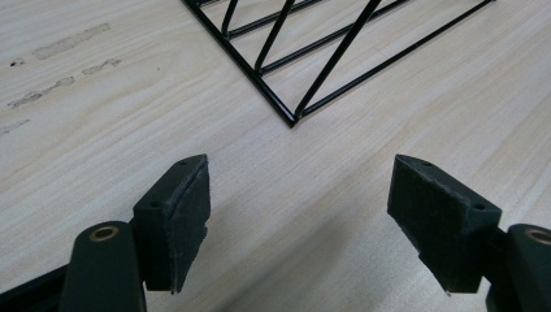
If you measured straight from the spot at pixel (300, 47) to the spot at pixel (306, 76) with a ruler, what would you get?
=> approx. 21mm
If you measured straight from the spot at pixel (517, 125) to the spot at pixel (550, 150) with a ruler, what would you get?
=> approx. 20mm
If you measured straight from the spot at pixel (293, 256) to the spot at pixel (486, 98) with a ruler, what would you get?
=> approx. 147mm
